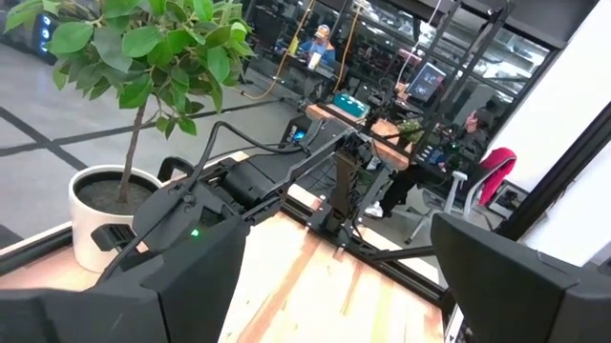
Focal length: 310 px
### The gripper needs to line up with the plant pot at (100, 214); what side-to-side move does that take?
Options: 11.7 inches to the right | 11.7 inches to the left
11.7 inches to the left

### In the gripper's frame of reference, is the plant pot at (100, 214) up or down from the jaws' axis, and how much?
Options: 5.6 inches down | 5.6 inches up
5.6 inches down

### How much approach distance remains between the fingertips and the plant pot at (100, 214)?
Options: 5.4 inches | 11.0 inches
11.0 inches

